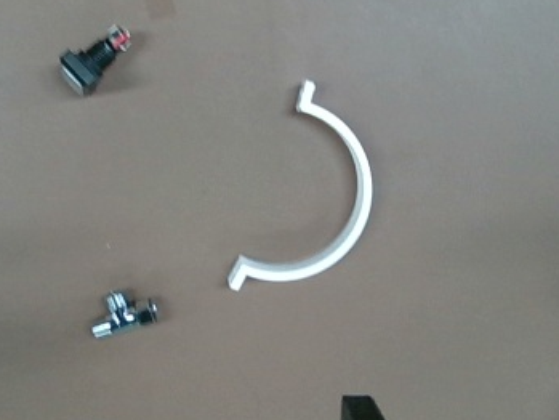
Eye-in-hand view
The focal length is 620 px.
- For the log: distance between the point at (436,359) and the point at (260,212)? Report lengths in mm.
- Looks like 219 mm.
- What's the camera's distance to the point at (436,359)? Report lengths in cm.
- Approximately 61.4 cm.
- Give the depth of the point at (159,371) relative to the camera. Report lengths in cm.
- That's 58.1 cm.
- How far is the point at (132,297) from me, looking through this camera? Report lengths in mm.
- Approximately 565 mm.
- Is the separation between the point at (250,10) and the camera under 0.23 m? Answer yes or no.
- No
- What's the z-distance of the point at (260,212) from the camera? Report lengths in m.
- Maybe 0.569 m.
